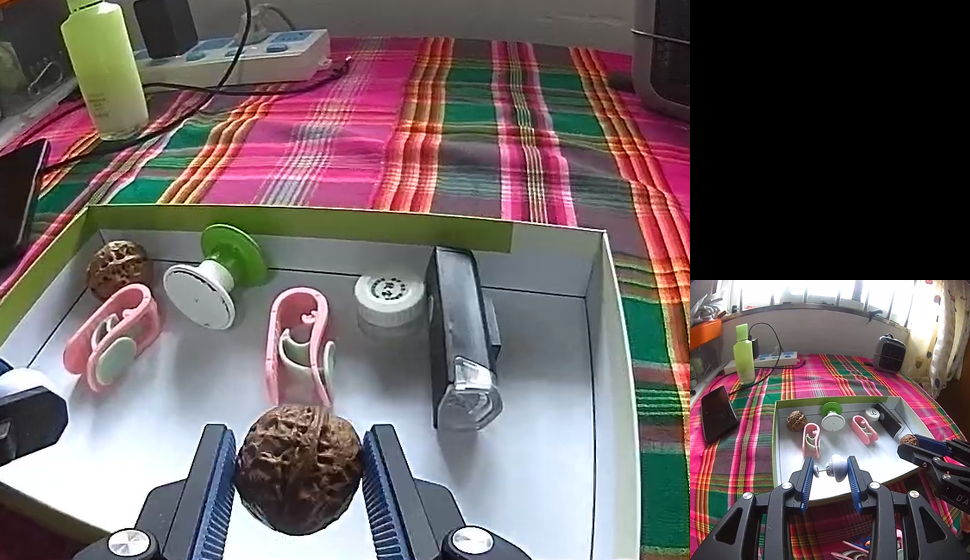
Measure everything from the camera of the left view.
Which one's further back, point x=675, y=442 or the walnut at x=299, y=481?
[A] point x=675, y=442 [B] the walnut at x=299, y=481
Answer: [A]
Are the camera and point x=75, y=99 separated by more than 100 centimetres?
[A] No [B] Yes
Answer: [A]
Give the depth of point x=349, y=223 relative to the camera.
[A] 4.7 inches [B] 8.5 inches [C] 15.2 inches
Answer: [B]
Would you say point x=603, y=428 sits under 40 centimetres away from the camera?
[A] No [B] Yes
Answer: [B]
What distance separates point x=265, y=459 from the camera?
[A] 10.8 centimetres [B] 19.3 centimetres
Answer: [A]
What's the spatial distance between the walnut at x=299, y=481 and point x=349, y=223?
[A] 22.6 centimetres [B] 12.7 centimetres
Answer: [B]
